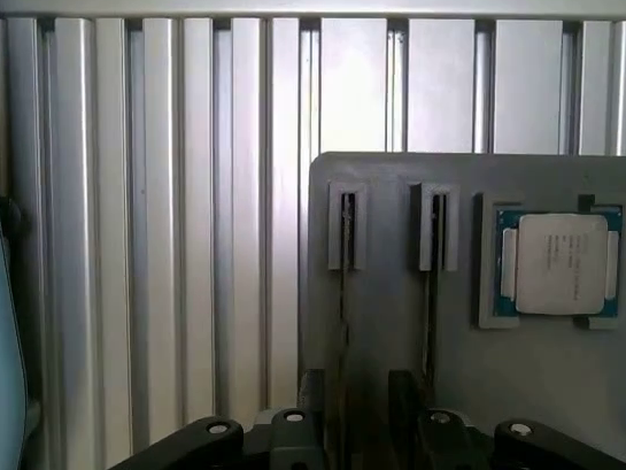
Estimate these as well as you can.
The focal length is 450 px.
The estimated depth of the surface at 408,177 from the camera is 0.199 metres.
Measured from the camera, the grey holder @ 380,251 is 0.200 metres away.
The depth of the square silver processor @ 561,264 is 0.185 metres.
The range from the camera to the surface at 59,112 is 0.209 metres.
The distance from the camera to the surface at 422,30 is 0.204 metres.
